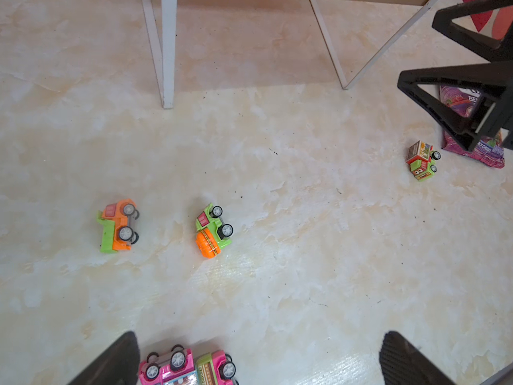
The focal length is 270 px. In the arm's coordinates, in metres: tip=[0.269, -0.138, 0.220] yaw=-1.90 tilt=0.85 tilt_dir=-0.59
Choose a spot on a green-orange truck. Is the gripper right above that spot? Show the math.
Green-orange truck: pixel (214, 230)
Where the gripper would land: (204, 311)
Error right in the image ≈ 0.004 m
Error up in the image ≈ 0.076 m
Image right, in the arm's axes = (cos(yaw), sin(yaw)) = (cos(-1.90), sin(-1.90)) = (-0.323, -0.946)
Image up, in the arm's axes = (-sin(yaw), cos(yaw)) = (0.946, -0.323)
Move = error right × image right + error up × image up = 0.004 × (-0.323, -0.946) + 0.076 × (0.946, -0.323) = (0.071, -0.028) m
Goal = tip + move = (0.269, -0.138) + (0.071, -0.028) = (0.340, -0.166) m
Distance to move = √(0.071² + (-0.028)²) = 0.076 m
Lined up (within 0.02 m)? 0.076 ≥ 0.02, so no
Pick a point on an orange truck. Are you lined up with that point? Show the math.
Orange truck: pixel (118, 225)
Where the gripper would land: (204, 311)
Error right in the image ≈ -0.089 m
Error up in the image ≈ 0.075 m
Image right, in the arm's axes = (cos(yaw), sin(yaw)) = (cos(-1.90), sin(-1.90)) = (-0.323, -0.946)
Image up, in the arm's axes = (-sin(yaw), cos(yaw)) = (0.946, -0.323)
Move = error right × image right + error up × image up = -0.089 × (-0.323, -0.946) + 0.075 × (0.946, -0.323) = (0.100, 0.060) m
Goal = tip + move = (0.269, -0.138) + (0.100, 0.060) = (0.369, -0.078) m
Distance to move = √(0.100² + 0.060²) = 0.117 m
Lined up (within 0.02 m)? 0.117 ≥ 0.02, so no
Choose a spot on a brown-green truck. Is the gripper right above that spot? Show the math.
Brown-green truck: pixel (422, 160)
Where the gripper would land: (204, 311)
Error right in the image ≈ 0.320 m
Error up in the image ≈ 0.196 m
Image right, in the arm's axes = (cos(yaw), sin(yaw)) = (cos(-1.90), sin(-1.90)) = (-0.323, -0.946)
Image up, in the arm's axes = (-sin(yaw), cos(yaw)) = (0.946, -0.323)
Move = error right × image right + error up × image up = 0.320 × (-0.323, -0.946) + 0.196 × (0.946, -0.323) = (0.082, -0.366) m
Goal = tip + move = (0.269, -0.138) + (0.082, -0.366) = (0.351, -0.504) m
Distance to move = √(0.082² + (-0.366)²) = 0.375 m
Lined up (within 0.02 m)? 0.375 ≥ 0.02, so no
